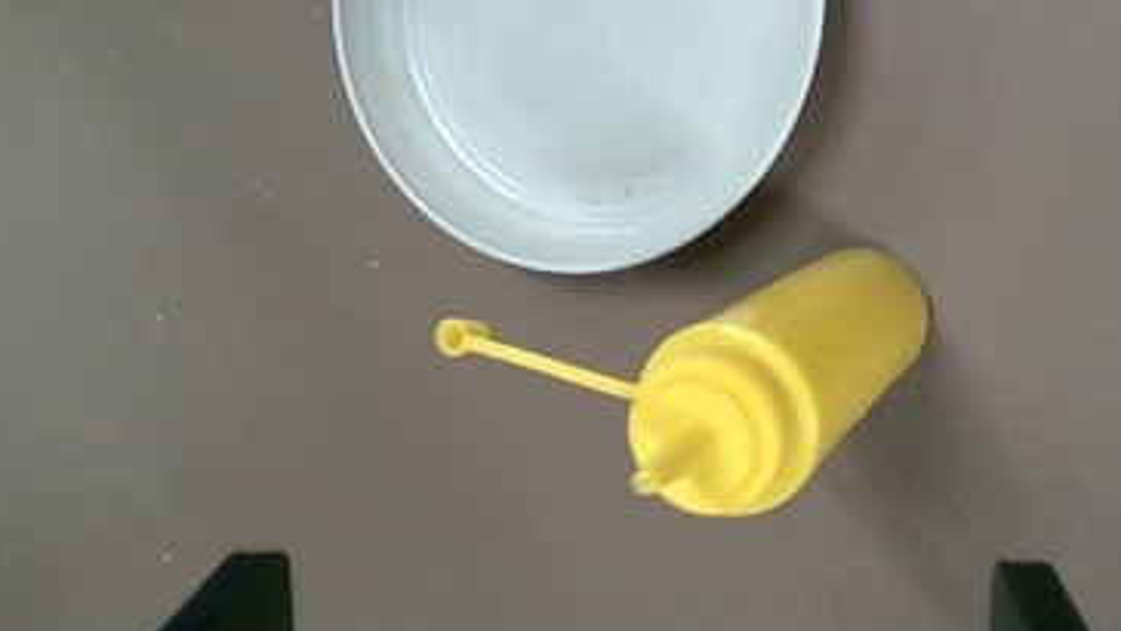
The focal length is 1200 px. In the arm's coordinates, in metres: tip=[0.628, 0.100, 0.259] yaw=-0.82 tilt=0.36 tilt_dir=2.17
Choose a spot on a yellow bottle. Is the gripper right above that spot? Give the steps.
Yellow bottle: at (746, 395)
Where the gripper would land: (953, 284)
Error right in the image ≈ -0.024 m
Error up in the image ≈ -0.002 m
Image right, in the arm's axes = (cos(yaw), sin(yaw)) = (cos(-0.82), sin(-0.82)) = (0.682, -0.731)
Image up, in the arm's axes = (-sin(yaw), cos(yaw)) = (0.731, 0.682)
Move = error right × image right + error up × image up = -0.024 × (0.682, -0.731) + (-0.002) × (0.731, 0.682) = (-0.018, 0.016) m
Goal = tip + move = (0.628, 0.100) + (-0.018, 0.016) = (0.610, 0.116) m
Length of the move = √((-0.018)² + 0.016²) = 0.024 m
Lined up (within 0.02 m)? 0.024 ≥ 0.02, so no
